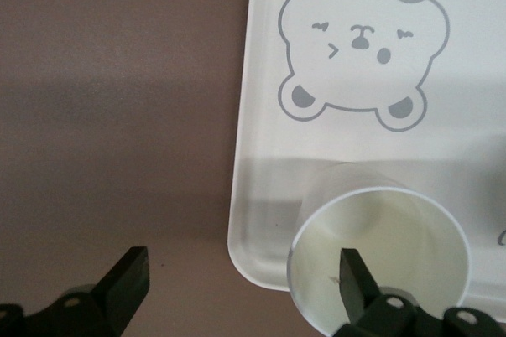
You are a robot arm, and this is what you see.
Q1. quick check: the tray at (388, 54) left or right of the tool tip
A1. Right

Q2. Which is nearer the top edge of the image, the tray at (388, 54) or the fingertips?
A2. The tray at (388, 54)

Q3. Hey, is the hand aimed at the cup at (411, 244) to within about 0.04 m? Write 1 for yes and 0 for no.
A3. 0

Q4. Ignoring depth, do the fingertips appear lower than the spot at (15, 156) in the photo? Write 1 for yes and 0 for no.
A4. 1

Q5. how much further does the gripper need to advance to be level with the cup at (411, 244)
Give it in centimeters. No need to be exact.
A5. 2 cm

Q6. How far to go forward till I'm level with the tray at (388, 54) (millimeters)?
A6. 47 mm

